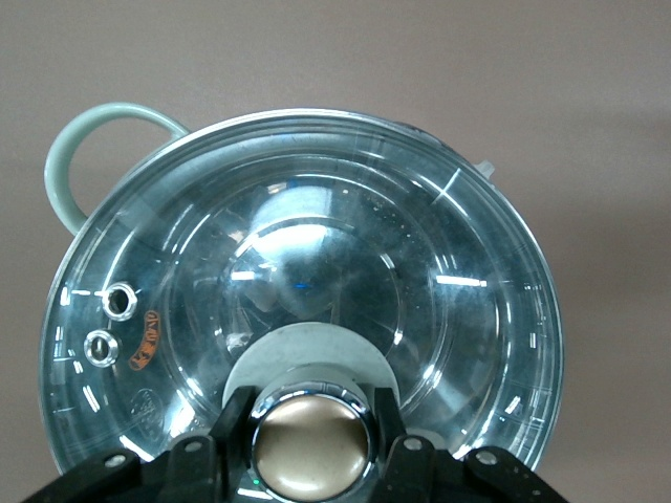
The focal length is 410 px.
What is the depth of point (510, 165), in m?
0.327
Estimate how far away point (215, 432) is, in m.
0.126
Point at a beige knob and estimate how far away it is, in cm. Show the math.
Location: (311, 449)
Opposite edges: (253, 447), (369, 447)
Size in the image = 369 - 253 = 116 px
True size: about 3.8 cm
Distance = focal length * true size / size in the image = 410 * 3.8 / 116 = 13.4 cm
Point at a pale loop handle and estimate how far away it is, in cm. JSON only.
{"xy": [89, 157], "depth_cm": 29.6}
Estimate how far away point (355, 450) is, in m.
0.133
